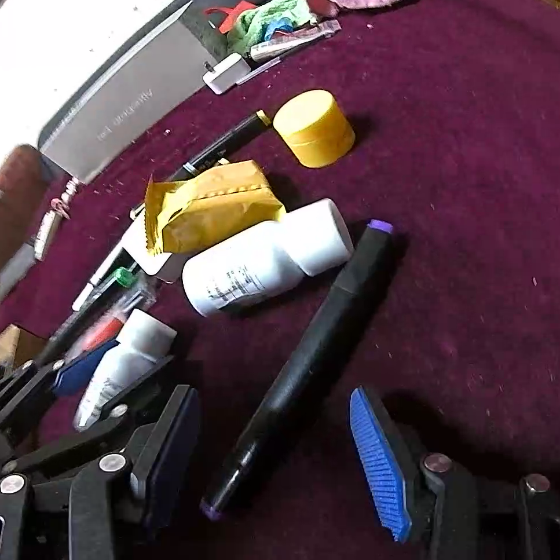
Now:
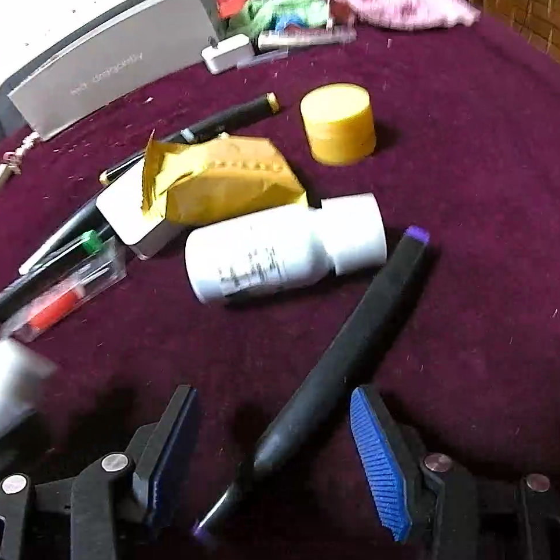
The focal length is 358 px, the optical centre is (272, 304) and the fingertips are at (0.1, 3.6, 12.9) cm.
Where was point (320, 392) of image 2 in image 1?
[290, 386]
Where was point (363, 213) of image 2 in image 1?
[319, 219]
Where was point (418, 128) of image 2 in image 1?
[398, 111]
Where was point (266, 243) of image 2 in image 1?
[239, 262]
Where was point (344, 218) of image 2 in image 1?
[301, 228]
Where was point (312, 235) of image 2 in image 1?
[275, 249]
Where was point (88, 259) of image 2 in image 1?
[124, 291]
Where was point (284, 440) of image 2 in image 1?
[266, 432]
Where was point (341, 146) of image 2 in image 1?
[318, 149]
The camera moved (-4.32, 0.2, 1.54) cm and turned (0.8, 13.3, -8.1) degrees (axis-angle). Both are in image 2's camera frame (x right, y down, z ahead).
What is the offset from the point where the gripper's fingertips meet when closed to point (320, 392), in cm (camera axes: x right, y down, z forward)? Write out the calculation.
In image 1: (290, 386)
Lens distortion: small
Without the rotation = (290, 386) rotated by (-0.8, -13.3, 8.1) degrees = (194, 389)
Parallax in x = 194 - 320 = -126 px
Pixels from centre = 194 - 272 = -78 px
Depth = (focal length * move right - pixels from centre * move ahead) / parallax = (358 * (-4.32) - (-78) * 1.54) / (-126) = (-1546.56 - (-120.12)) / (-126) = -1426.44 / (-126) = 11.3 cm
Right of the camera = (x - centre x) * depth / focal length = (320 - 272) * 11.3 / 358 = 1.5 cm
Down from the camera = (y - centre y) * depth / focal length = (392 - 304) * 11.3 / 358 = 2.8 cm
Offset = (right, down, depth) - fingertips = (1.5, 2.8, 11.3) - (0.1, 3.6, 12.9) = (1.4, -0.8, -1.6) cm
Between the fingers? maybe
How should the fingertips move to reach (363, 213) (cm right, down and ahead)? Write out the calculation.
In image 1: (319, 219)
Lens distortion: small
Without the rotation = (319, 219) rotated by (-0.8, -13.3, 8.1) degrees = (247, 226)
Parallax in x = 247 - 363 = -116 px
Pixels from centre = 247 - 272 = -25 px
Depth = (focal length * move right - pixels from centre * move ahead) / parallax = (358 * (-4.32) - (-25) * 1.54) / (-116) = (-1546.56 - (-38.5)) / (-116) = -1508.06 / (-116) = 13.0 cm
Right of the camera ~ 3.5 cm
Down from the camera ~ -3.5 cm
Offset = (right, down, depth) - fingertips = (3.5, -3.5, 13.0) - (0.1, 3.6, 12.9) = (3.4, -7.1, 0.1) cm
Between the fingers? no
